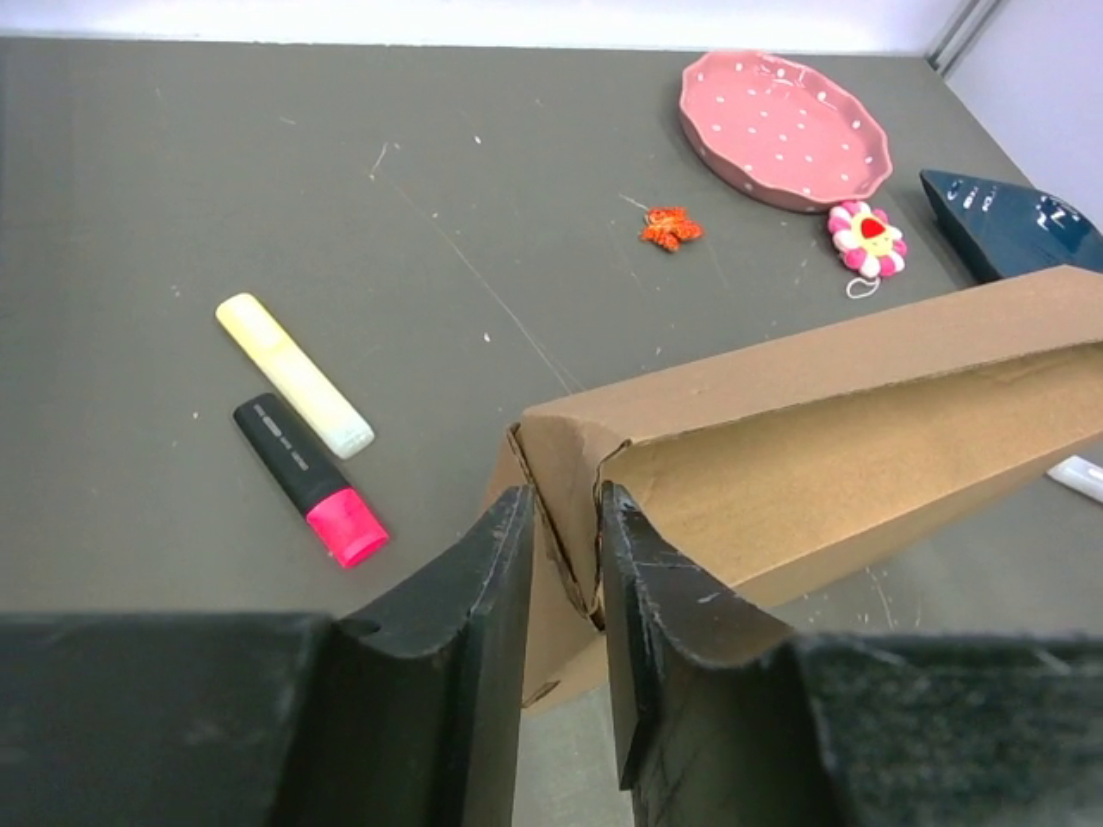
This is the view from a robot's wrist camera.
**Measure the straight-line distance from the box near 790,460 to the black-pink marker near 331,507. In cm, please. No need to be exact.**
22 cm

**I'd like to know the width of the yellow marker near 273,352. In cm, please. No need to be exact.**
2 cm

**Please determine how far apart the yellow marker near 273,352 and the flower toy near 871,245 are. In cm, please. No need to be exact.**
44 cm

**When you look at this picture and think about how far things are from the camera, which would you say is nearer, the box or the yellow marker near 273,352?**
the box

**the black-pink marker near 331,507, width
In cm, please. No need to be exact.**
3 cm

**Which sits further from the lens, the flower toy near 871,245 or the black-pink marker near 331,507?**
the flower toy

